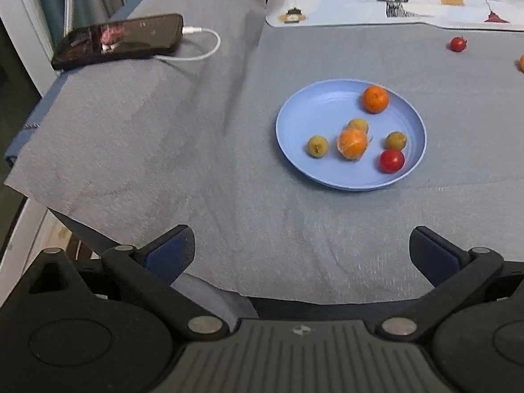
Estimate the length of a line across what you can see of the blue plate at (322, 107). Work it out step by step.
True size ≈ 19.7 cm
Opposite edges: (276, 135), (426, 135)
Apparent size = 426 - 276 = 150 px
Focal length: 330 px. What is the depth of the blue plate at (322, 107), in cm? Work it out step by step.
Distance = focal length · true size / apparent size = 330 · 19.7 / 150 = 43.3 cm
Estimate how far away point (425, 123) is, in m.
0.462
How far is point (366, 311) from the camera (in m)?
0.305
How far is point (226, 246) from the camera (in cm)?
31.3
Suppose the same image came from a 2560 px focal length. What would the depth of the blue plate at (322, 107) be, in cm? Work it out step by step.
Distance = focal length · true size / apparent size = 2560 · 19.7 / 150 = 336.2 cm
